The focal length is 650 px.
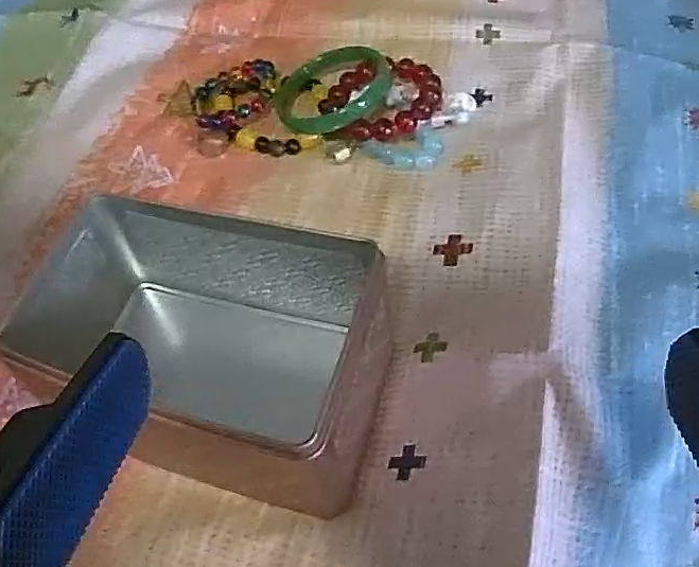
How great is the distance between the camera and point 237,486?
0.253 meters

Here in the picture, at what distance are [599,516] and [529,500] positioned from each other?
3.3 cm

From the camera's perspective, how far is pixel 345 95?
1.254 ft

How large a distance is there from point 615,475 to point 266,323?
169mm

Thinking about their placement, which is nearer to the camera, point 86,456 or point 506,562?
point 86,456

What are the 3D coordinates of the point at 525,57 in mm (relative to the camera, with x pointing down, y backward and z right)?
(-143, -389, 112)

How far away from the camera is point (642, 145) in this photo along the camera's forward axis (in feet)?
1.115

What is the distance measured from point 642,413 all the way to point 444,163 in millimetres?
174

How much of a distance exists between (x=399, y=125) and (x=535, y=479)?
21.1 centimetres

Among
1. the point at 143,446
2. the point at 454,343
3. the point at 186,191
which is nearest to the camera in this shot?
the point at 143,446

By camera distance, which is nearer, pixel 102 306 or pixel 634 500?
pixel 634 500

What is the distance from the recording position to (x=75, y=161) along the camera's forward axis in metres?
0.383

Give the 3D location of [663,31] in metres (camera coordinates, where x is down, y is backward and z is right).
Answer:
(-0.174, -0.398, 0.222)

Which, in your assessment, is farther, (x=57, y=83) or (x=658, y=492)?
(x=57, y=83)

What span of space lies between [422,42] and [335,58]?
6.1 centimetres

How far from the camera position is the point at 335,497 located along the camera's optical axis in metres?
0.239

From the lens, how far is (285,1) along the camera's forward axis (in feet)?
1.508

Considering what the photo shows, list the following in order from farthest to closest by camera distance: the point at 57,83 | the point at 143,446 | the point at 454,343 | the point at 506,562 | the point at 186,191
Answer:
the point at 57,83 > the point at 186,191 > the point at 454,343 > the point at 143,446 > the point at 506,562

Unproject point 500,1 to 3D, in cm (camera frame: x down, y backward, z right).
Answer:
(-20.0, -42.7, 10.7)

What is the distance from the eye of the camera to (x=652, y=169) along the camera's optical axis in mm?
332

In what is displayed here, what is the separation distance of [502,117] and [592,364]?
0.166m

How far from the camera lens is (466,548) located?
229 mm

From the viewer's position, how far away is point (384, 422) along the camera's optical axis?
0.273 meters
